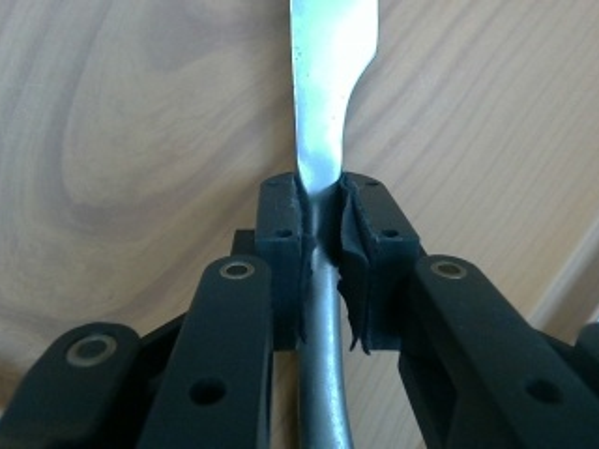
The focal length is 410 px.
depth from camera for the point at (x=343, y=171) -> 0.106 m
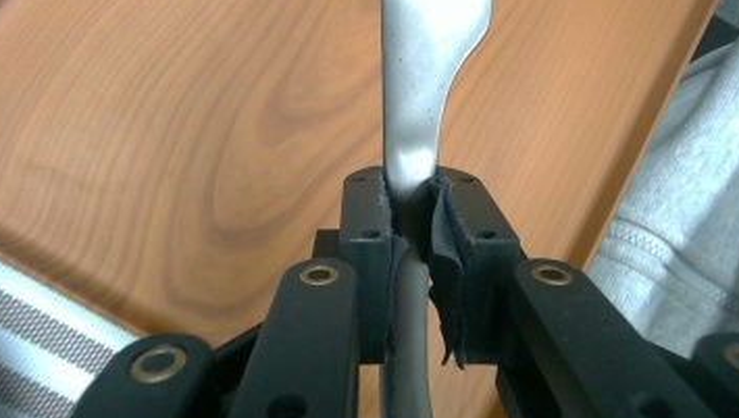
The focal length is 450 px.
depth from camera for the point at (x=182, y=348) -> 0.063 m
